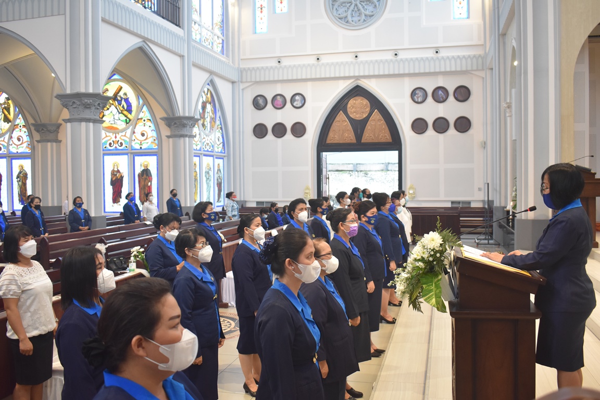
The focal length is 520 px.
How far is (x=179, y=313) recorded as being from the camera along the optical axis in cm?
177

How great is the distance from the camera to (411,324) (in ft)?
22.7

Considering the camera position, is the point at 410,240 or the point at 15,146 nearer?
the point at 410,240

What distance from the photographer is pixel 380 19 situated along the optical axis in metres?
19.6

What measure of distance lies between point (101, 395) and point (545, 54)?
9.01m

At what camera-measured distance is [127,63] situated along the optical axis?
1625cm

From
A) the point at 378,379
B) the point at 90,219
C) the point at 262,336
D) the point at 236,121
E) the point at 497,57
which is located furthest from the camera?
the point at 236,121

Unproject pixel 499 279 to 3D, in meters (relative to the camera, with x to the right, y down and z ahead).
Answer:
(1.11, 0.44, 2.91)

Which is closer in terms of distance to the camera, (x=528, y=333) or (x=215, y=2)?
(x=528, y=333)

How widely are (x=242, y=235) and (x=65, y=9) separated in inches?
384

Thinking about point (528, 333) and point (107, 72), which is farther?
point (107, 72)

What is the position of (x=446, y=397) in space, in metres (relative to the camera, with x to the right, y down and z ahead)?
(1.18, 1.58, 4.20)

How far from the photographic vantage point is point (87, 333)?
110 inches

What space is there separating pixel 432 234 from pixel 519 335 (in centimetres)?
81

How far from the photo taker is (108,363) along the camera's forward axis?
5.48 feet

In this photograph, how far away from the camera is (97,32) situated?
490 inches

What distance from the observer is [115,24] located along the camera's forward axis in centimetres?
1330

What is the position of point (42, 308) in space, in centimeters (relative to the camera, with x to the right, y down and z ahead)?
(-192, 81, 391)

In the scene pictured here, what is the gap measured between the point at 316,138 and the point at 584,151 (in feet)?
41.3

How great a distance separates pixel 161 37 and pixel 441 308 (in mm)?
14274

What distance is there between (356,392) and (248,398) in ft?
3.20

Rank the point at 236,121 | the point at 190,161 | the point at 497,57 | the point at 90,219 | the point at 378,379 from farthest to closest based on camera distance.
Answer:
1. the point at 236,121
2. the point at 190,161
3. the point at 497,57
4. the point at 90,219
5. the point at 378,379

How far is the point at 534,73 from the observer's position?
8750mm
